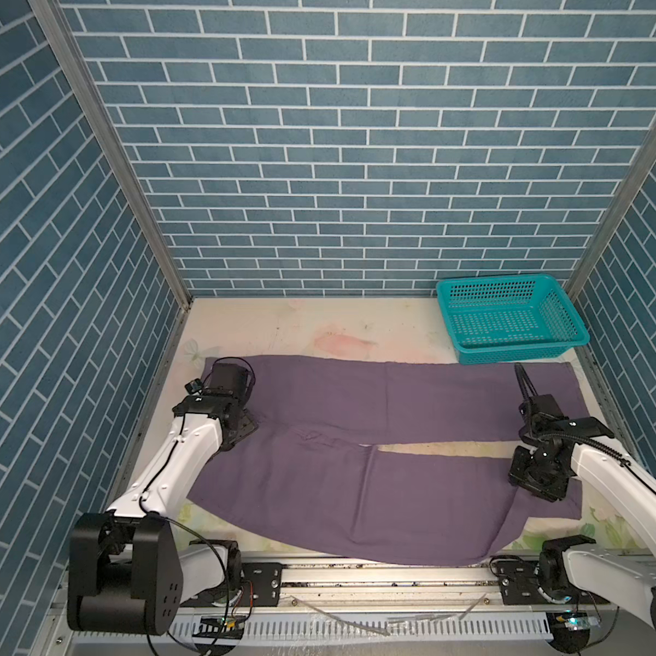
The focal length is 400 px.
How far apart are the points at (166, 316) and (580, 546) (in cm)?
114.1
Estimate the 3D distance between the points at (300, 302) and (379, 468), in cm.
57.8
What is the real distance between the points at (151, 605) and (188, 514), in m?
0.470
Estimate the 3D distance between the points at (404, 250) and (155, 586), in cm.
93.8
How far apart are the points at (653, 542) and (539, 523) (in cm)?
39.6
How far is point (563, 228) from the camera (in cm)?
108.0
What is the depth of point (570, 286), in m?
1.222
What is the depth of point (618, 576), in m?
0.540
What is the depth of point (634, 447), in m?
0.986
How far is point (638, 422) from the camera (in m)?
0.971
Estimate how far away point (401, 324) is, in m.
1.174
